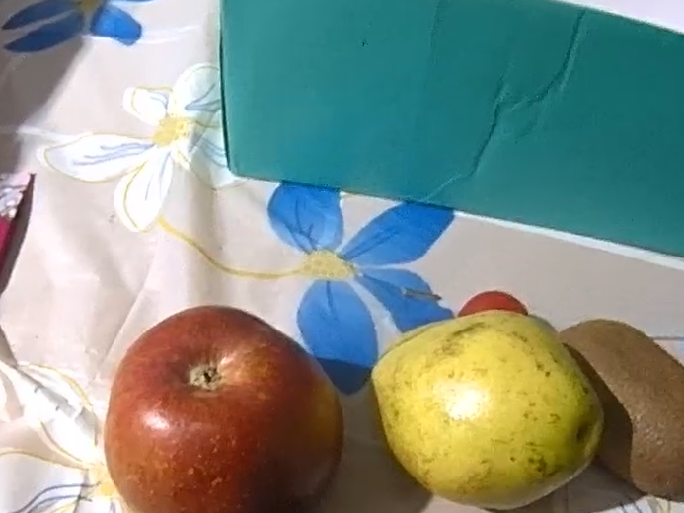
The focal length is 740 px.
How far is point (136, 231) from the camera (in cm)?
29.7
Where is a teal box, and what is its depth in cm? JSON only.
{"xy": [474, 22], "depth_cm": 23.2}
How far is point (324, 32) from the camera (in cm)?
24.9
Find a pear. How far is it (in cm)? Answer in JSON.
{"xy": [490, 413], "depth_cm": 19.6}
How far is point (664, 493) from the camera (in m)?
0.22
